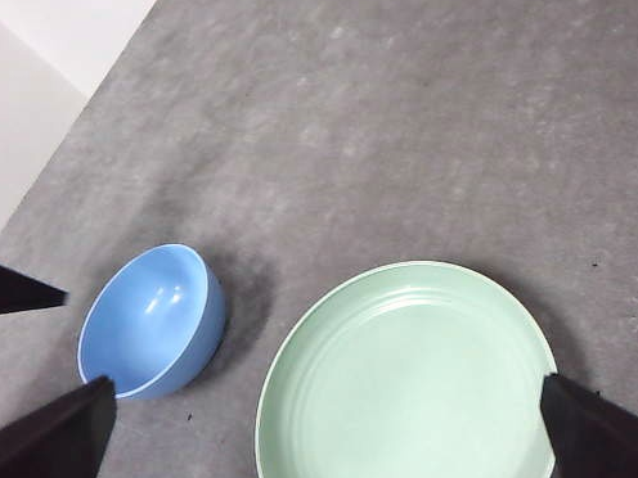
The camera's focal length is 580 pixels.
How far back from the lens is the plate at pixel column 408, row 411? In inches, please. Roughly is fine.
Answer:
Roughly 14 inches from the viewpoint.
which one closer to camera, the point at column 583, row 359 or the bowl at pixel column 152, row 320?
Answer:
The point at column 583, row 359 is in front.
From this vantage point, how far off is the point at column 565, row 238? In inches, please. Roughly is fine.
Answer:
The depth is 15 inches.
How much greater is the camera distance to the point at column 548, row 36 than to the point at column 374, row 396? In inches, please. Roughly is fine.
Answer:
By about 4 inches.
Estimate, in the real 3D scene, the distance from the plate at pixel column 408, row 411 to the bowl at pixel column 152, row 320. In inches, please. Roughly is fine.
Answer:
roughly 10 inches
